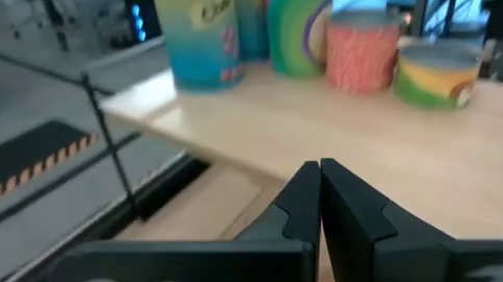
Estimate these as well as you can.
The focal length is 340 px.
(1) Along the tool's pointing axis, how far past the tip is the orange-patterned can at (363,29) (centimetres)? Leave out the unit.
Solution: 18.0
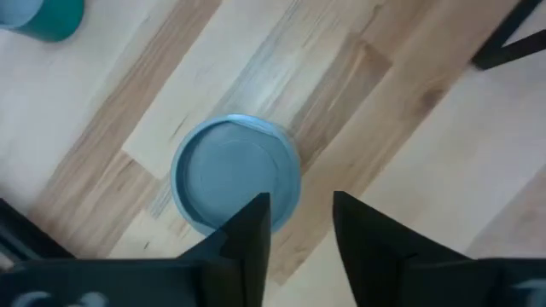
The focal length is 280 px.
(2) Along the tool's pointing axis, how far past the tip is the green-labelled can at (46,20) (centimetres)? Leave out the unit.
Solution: 12.8
